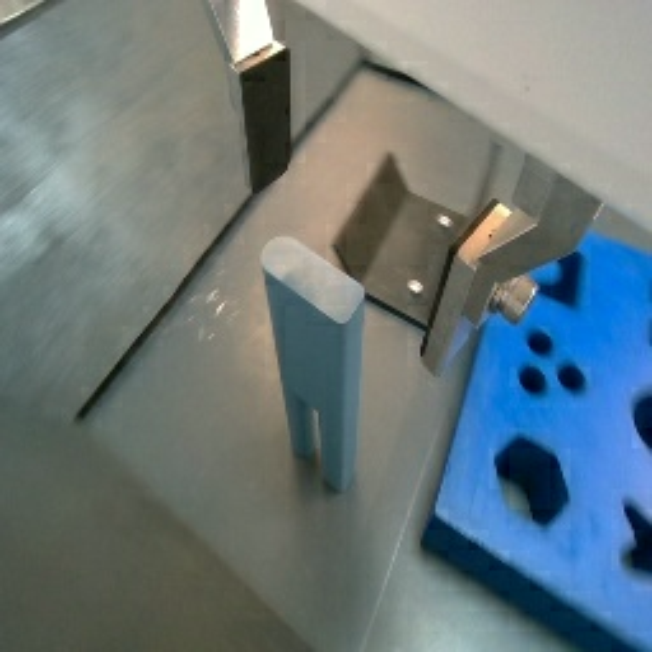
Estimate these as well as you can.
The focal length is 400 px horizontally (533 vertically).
Query: How far is the surface at (238, 569) from me, looking through this camera? Report lengths in millimetres.
Result: 268 mm.
Query: Depth reading at the surface at (87, 62)? Report lengths in millimetres.
Result: The camera is 351 mm from the surface at (87, 62).
Query: Camera distance of the surface at (553, 34)? Report lengths in millimetres.
Result: The depth is 60 mm.
Query: From this vantage point, how far off is the surface at (632, 543)? Report lengths in millimetres.
Result: Maybe 220 mm.
Query: Find the depth of the surface at (192, 75). Report lengths in millimetres.
Result: Looks like 408 mm.
